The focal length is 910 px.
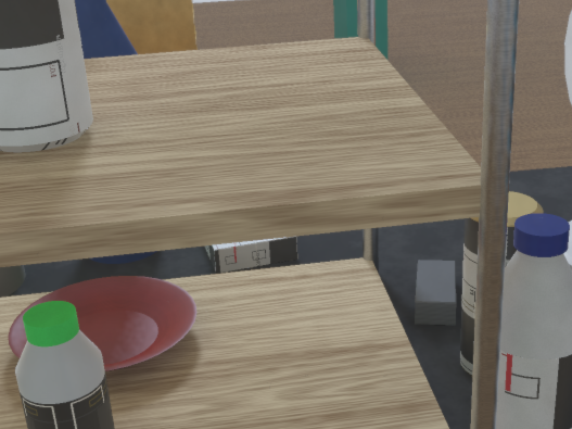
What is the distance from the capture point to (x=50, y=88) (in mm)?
512

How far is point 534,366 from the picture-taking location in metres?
0.508

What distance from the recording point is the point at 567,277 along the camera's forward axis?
504mm

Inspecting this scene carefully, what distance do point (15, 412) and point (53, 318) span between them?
5.65 inches

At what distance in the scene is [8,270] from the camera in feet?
2.690

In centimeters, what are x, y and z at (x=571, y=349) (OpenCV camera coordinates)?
(16.1, 7.6, 50.7)

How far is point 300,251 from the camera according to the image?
2.859 feet

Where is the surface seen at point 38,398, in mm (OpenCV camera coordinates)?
(-143, 106, 528)

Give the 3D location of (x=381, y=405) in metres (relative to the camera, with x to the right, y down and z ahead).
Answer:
(0.065, 0.130, 0.616)

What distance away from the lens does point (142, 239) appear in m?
0.438

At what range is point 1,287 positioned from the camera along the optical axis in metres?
0.816

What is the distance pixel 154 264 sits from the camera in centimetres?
86.4

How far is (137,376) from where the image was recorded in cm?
66.6
